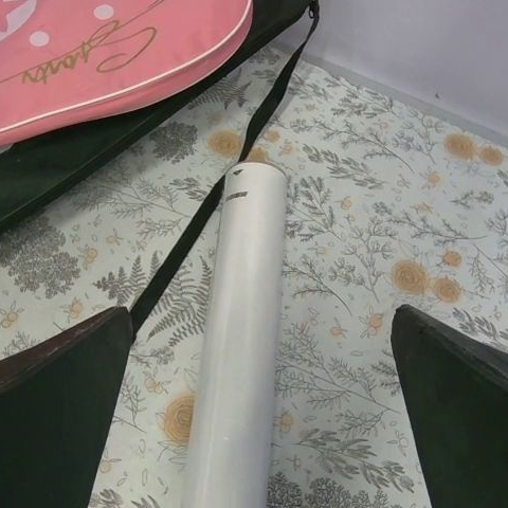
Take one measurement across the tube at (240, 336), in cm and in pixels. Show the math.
Real size ≈ 6.4 cm
Edges: (204, 333), (277, 341)
Size in the image = sqrt((277 - 204)^2 + (341 - 333)^2) = 73 px
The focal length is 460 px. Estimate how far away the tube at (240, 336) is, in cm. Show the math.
Distance = focal length * real size / size in the image = 460 * 6.4 / 73 = 40.3 cm
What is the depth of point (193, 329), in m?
0.445
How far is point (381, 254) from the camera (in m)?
0.493
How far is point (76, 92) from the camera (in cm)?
40.9
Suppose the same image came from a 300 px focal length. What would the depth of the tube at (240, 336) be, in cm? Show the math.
Distance = focal length * real size / size in the image = 300 * 6.4 / 73 = 26.3 cm
